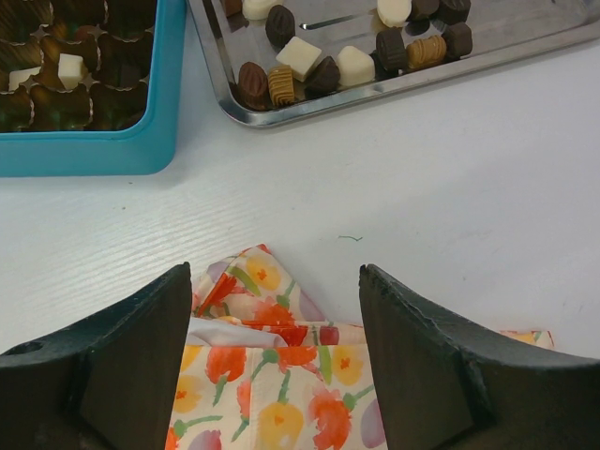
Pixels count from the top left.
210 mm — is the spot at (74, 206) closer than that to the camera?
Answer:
No.
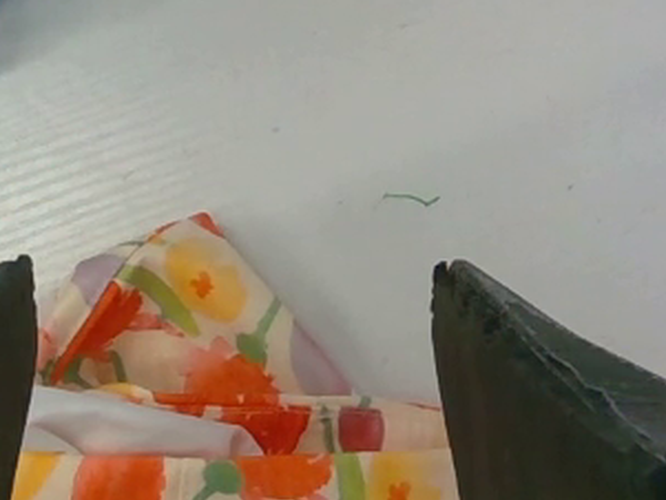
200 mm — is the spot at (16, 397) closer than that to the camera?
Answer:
Yes.
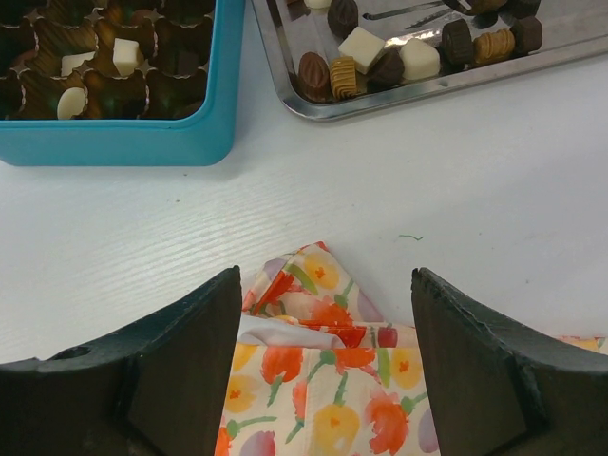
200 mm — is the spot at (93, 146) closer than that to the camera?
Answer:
No.
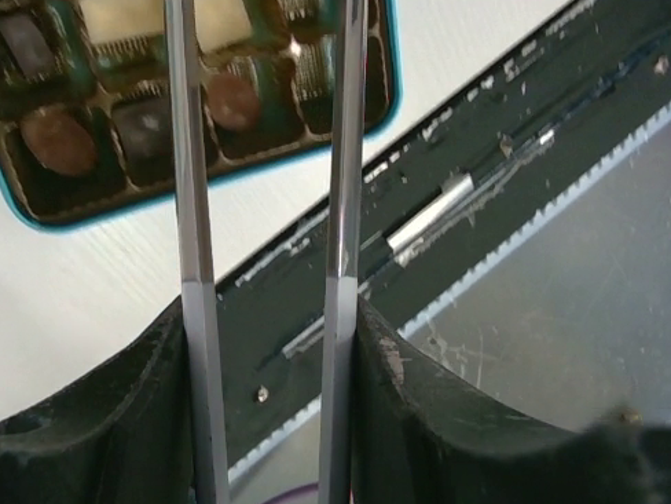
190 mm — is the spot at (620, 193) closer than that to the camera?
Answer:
No.
